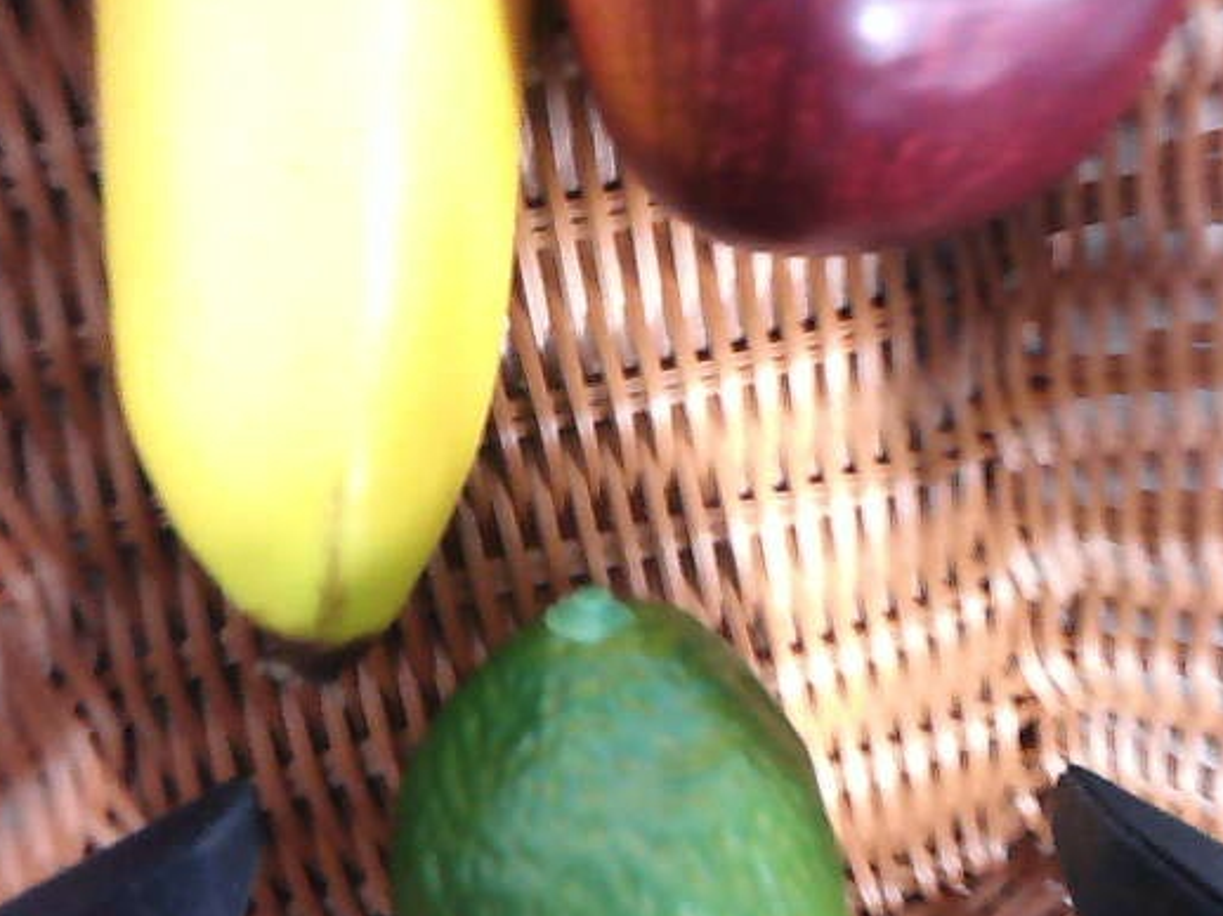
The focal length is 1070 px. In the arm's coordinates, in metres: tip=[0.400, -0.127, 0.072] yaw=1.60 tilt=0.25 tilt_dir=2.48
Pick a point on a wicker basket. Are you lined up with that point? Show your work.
Wicker basket: pixel (881, 591)
Where the gripper would land: (670, 801)
Error right in the image ≈ 0.039 m
Error up in the image ≈ 0.016 m
Image right, in the arm's axes = (cos(yaw), sin(yaw)) = (cos(1.60), sin(1.60)) = (-0.029, 1.000)
Image up, in the arm's axes = (-sin(yaw), cos(yaw)) = (-1.000, -0.029)
Move = error right × image right + error up × image up = 0.039 × (-0.029, 1.000) + 0.016 × (-1.000, -0.029) = (-0.017, 0.039) m
New position = tip + move = (0.400, -0.127) + (-0.017, 0.039) = (0.383, -0.088) m
Distance to move = √((-0.017)² + 0.039²) = 0.043 m
Lined up (within 0.02 m)? 0.043 ≥ 0.02, so no
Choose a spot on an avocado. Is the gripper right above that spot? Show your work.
Avocado: pixel (624, 869)
Where the gripper would land: (670, 801)
Error right in the image ≈ -0.007 m
Error up in the image ≈ -0.001 m
Image right, in the arm's axes = (cos(yaw), sin(yaw)) = (cos(1.60), sin(1.60)) = (-0.029, 1.000)
Image up, in the arm's axes = (-sin(yaw), cos(yaw)) = (-1.000, -0.029)
Move = error right × image right + error up × image up = -0.007 × (-0.029, 1.000) + (-0.001) × (-1.000, -0.029) = (0.001, -0.007) m
New position = tip + move = (0.400, -0.127) + (0.001, -0.007) = (0.401, -0.134) m
Distance to move = √(0.001² + (-0.007)²) = 0.007 m
Lined up (within 0.02 m)? 0.007 < 0.02, so yes
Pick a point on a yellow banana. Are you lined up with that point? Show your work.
Yellow banana: pixel (308, 282)
Where the gripper would land: (670, 801)
Error right in the image ≈ -0.036 m
Error up in the image ≈ 0.058 m
Image right, in the arm's axes = (cos(yaw), sin(yaw)) = (cos(1.60), sin(1.60)) = (-0.029, 1.000)
Image up, in the arm's axes = (-sin(yaw), cos(yaw)) = (-1.000, -0.029)
Move = error right × image right + error up × image up = -0.036 × (-0.029, 1.000) + 0.058 × (-1.000, -0.029) = (-0.057, -0.038) m
New position = tip + move = (0.400, -0.127) + (-0.057, -0.038) = (0.343, -0.165) m
Distance to move = √((-0.057)² + (-0.038)²) = 0.069 m
Lined up (within 0.02 m)? 0.069 ≥ 0.02, so no
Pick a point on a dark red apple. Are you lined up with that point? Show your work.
Dark red apple: pixel (872, 83)
Where the gripper would land: (670, 801)
Error right in the image ≈ 0.015 m
Error up in the image ≈ 0.075 m
Image right, in the arm's axes = (cos(yaw), sin(yaw)) = (cos(1.60), sin(1.60)) = (-0.029, 1.000)
Image up, in the arm's axes = (-sin(yaw), cos(yaw)) = (-1.000, -0.029)
Move = error right × image right + error up × image up = 0.015 × (-0.029, 1.000) + 0.075 × (-1.000, -0.029) = (-0.075, 0.013) m
New position = tip + move = (0.400, -0.127) + (-0.075, 0.013) = (0.325, -0.114) m
Distance to move = √((-0.075)² + 0.013²) = 0.076 m
Lined up (within 0.02 m)? 0.076 ≥ 0.02, so no
